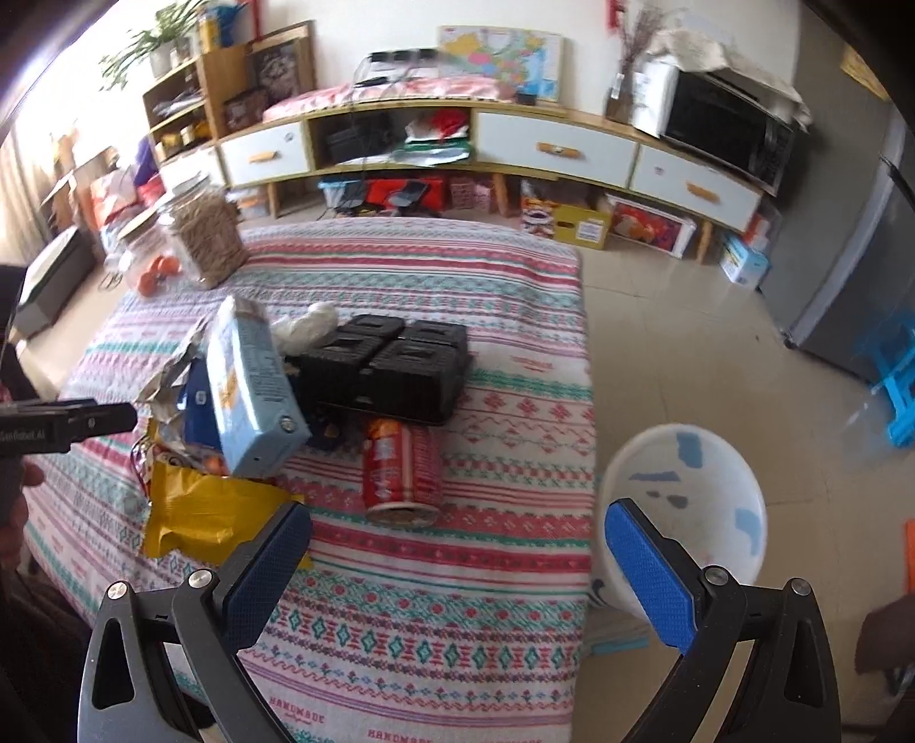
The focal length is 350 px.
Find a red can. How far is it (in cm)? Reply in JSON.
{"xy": [401, 475], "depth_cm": 19.1}
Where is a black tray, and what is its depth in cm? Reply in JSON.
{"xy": [389, 366], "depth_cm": 20.3}
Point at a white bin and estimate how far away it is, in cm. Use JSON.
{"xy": [687, 503], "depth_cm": 34.2}
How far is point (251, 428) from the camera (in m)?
0.155
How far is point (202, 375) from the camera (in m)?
0.226
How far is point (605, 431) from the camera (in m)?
0.627
